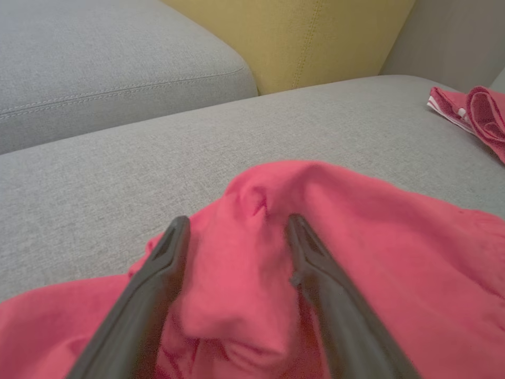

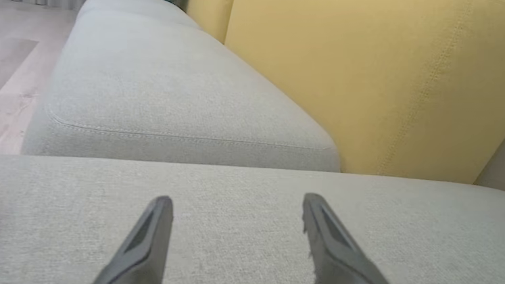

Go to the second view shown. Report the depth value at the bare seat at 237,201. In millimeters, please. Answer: The bare seat at 237,201 appears at a camera distance of 310mm.
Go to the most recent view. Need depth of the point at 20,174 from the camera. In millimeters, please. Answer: The depth of the point at 20,174 is 274mm.
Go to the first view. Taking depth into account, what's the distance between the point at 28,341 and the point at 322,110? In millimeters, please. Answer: The point at 28,341 and the point at 322,110 are 317mm apart.
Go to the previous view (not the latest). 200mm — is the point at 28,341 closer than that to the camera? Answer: Yes
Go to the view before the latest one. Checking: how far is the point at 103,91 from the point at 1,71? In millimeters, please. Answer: The Euclidean distance from the point at 103,91 to the point at 1,71 measures 128mm.
